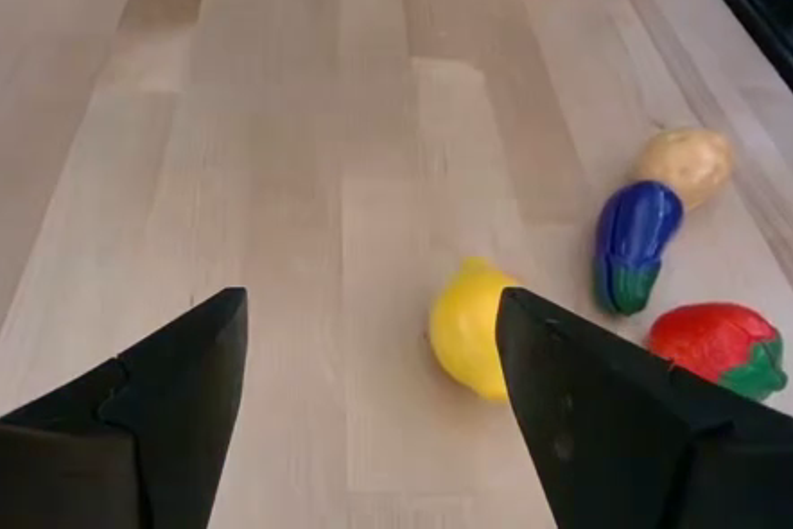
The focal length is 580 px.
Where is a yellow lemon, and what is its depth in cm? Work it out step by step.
Position in the image: (465, 312)
Opposite edges: (465, 384), (477, 259)
Span in the image = √((477 − 465)² + (384 − 259)²) = 126 px
True span ≈ 5.2 cm
Depth = focal length × true span ÷ span in the image = 580 × 5.2 ÷ 126 = 23.9 cm
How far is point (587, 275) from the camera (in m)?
0.29
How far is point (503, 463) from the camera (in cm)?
22.4
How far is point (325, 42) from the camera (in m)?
0.38
